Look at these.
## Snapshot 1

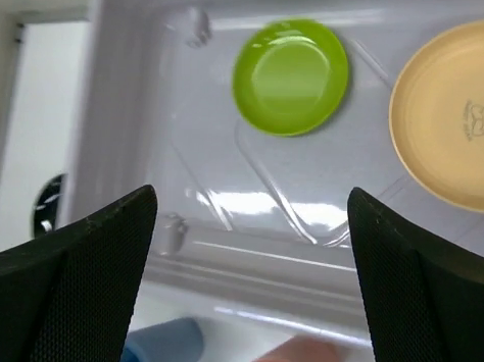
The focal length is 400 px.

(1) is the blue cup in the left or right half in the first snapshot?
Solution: Left
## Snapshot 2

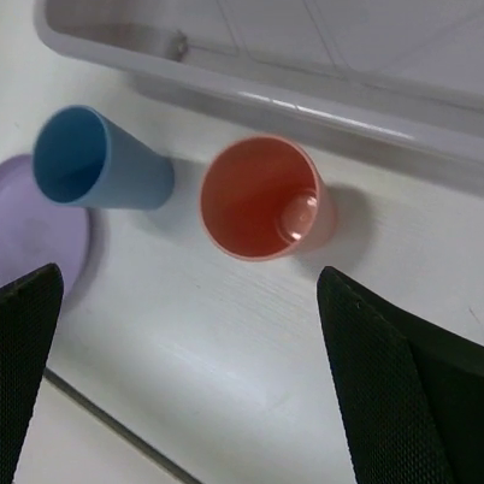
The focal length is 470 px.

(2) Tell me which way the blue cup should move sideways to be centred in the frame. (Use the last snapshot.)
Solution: Right
